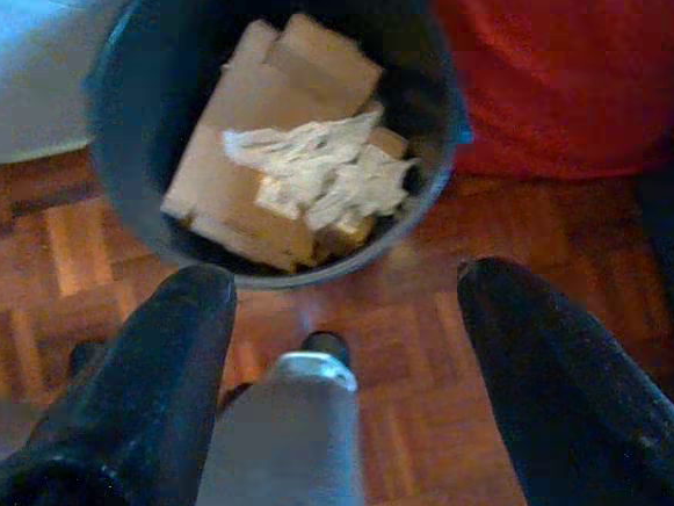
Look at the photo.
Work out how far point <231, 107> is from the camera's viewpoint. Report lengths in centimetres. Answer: Approx. 48.2 centimetres.
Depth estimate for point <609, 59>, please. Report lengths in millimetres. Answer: Approx. 373 millimetres.
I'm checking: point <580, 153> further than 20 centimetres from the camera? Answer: Yep.
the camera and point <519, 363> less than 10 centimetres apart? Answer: Yep.
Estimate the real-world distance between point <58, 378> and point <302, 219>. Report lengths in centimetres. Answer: Approx. 42.3 centimetres.
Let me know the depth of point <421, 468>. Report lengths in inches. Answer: Approx. 24.2 inches.
